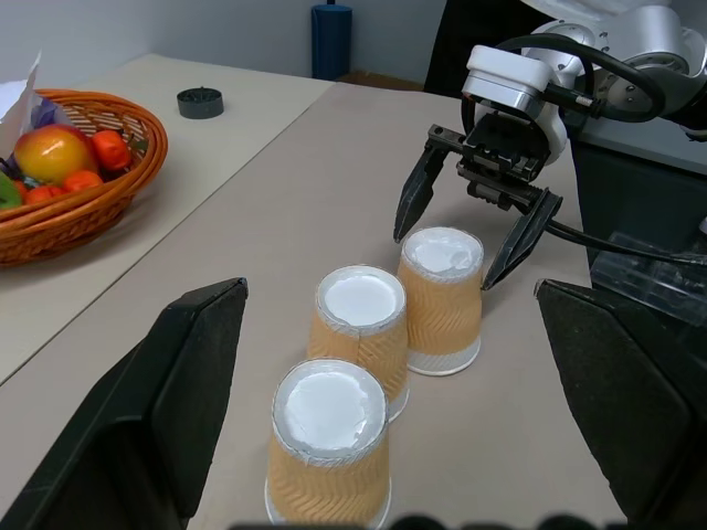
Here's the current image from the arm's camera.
### Give me the depth of the point at (660, 508). Use cm. A rough figure will do. Answer in JSON.
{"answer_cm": 6}

### Judge whether the point at (474, 160) lies more than 39 cm away from the camera. Answer in JSON.
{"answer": false}

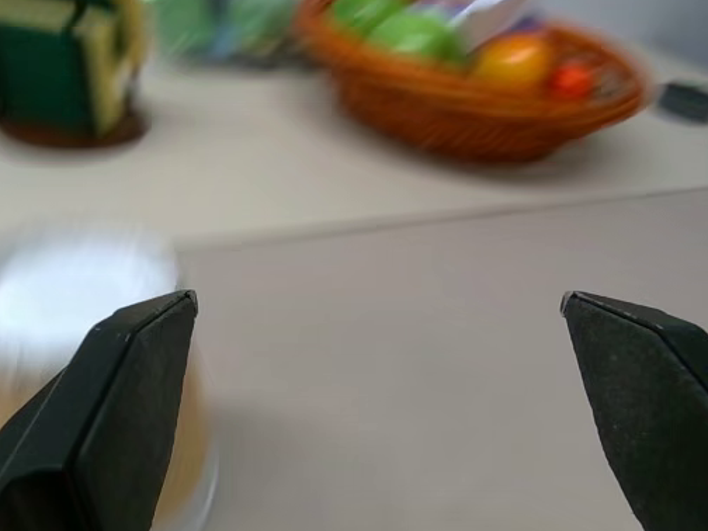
### Give me the depth of the point at (33, 69). Use cm. A rough figure will do. Answer in JSON.
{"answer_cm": 32}

### Judge whether the point at (146, 424) lies more than 13 cm away from the camera. Answer in JSON.
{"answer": false}

